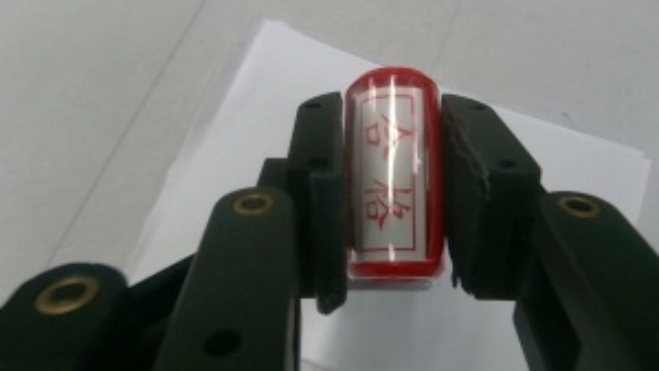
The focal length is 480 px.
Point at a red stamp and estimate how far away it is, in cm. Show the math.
Position in the image: (394, 181)
Edge pixels: (391, 68), (395, 279)
Size in pixels = sqrt((395 - 391)**2 + (279 - 68)**2) = 211 px
True size ~ 4.7 cm
Distance = focal length * true size / size in pixels = 480 * 4.7 / 211 = 10.7 cm
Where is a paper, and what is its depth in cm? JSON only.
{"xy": [598, 176], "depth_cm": 17.3}
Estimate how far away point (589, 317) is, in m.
0.061
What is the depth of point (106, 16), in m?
0.177
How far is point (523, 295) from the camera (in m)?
0.084
